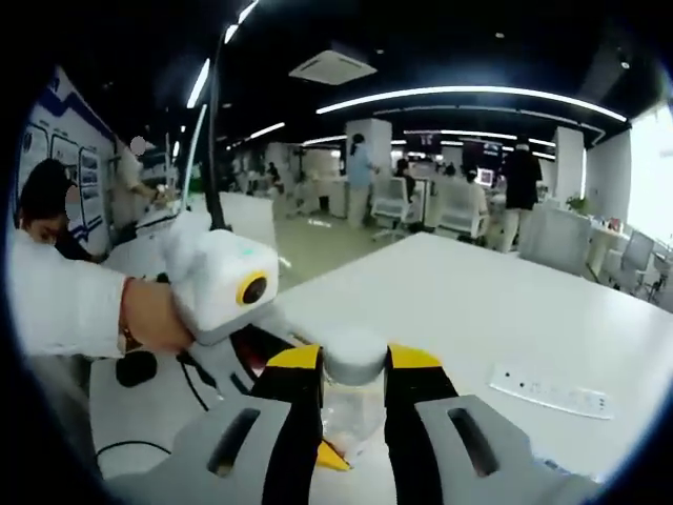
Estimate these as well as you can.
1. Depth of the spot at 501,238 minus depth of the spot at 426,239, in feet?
4.7
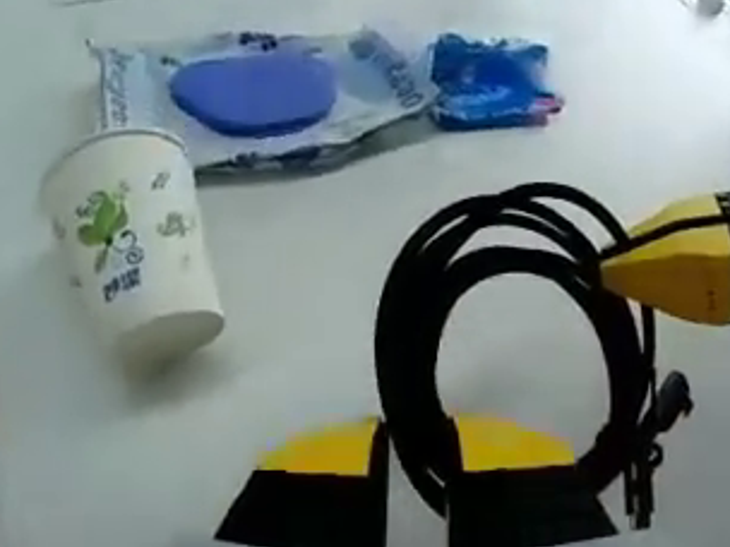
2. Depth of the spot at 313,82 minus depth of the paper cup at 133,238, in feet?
0.5
